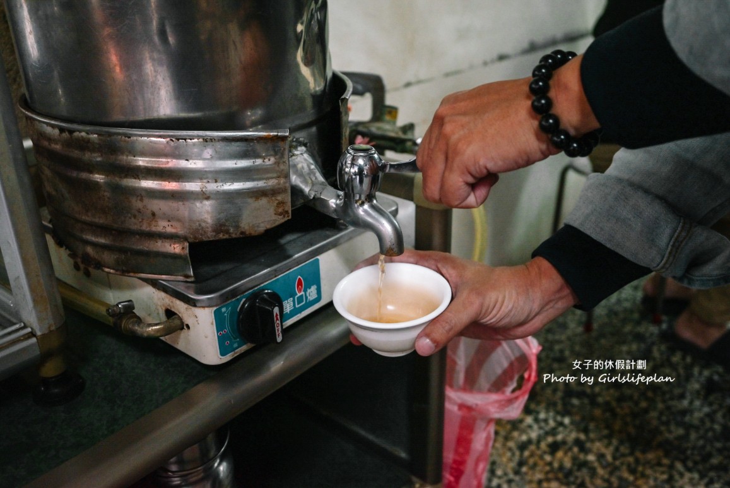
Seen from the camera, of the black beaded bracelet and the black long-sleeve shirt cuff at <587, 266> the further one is the black long-sleeve shirt cuff.
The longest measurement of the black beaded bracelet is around 82 mm.
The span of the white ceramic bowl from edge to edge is 97 mm.
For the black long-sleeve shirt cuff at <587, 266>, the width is 94 mm.
